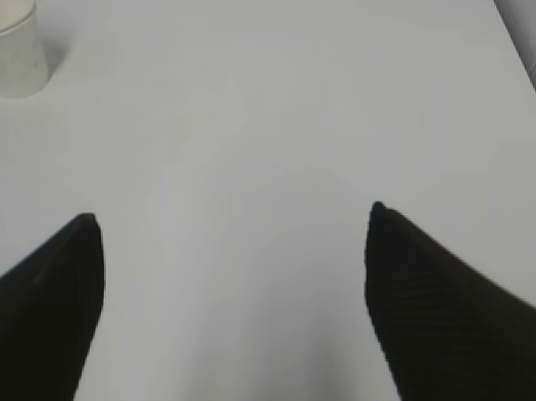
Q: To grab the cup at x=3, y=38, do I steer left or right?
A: Left
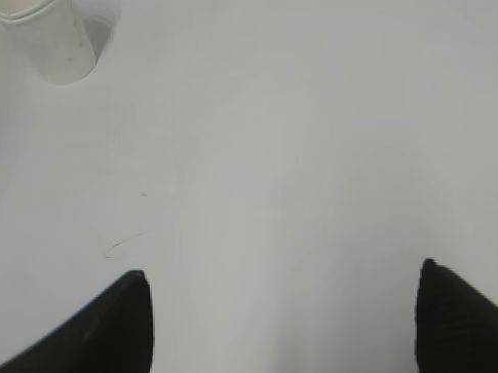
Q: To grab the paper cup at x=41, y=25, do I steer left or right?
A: Left
